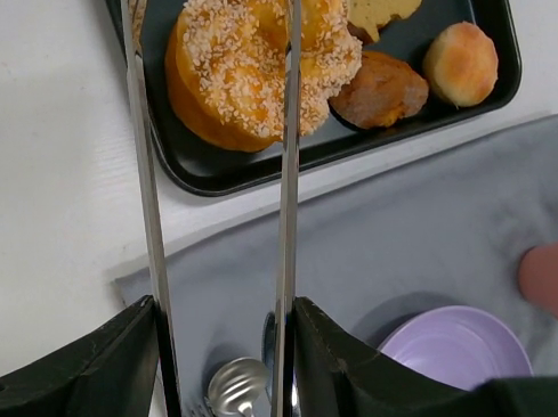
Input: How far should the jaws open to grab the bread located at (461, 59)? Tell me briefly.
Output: My estimate is 6.3 cm.
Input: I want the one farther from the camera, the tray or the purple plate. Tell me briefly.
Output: It would be the purple plate.
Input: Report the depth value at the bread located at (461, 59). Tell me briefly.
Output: Close to 35.8 cm.
